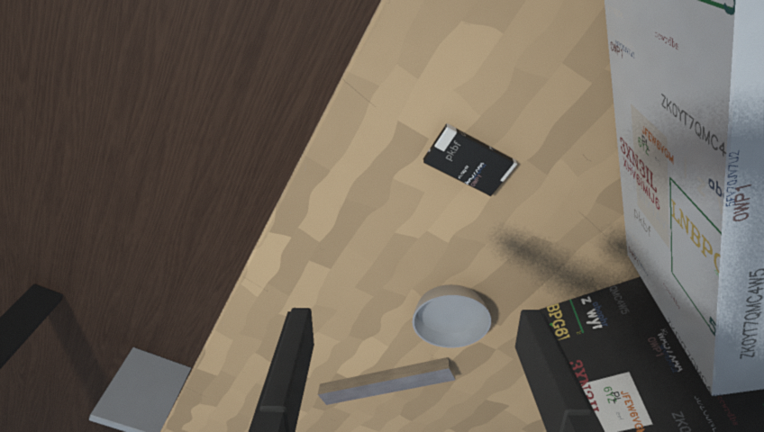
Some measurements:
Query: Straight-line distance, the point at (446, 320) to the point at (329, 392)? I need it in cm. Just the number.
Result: 15.7
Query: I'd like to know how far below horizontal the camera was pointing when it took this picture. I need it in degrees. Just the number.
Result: 54
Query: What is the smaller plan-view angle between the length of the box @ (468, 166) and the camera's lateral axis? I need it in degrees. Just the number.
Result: 27
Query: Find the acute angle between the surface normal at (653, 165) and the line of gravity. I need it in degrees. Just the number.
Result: 90
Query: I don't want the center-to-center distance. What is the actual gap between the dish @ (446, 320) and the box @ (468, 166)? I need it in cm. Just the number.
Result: 9.2
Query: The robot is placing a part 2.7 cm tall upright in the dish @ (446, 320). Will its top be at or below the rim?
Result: No
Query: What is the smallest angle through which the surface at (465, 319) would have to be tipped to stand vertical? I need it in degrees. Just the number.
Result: 90
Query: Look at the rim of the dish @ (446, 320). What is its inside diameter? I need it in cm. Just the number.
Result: 6.3
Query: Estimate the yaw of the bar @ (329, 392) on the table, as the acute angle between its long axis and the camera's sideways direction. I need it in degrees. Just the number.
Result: 23
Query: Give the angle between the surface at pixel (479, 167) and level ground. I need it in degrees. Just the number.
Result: 0
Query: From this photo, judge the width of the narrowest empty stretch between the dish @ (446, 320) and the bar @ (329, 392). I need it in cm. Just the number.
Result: 3.6
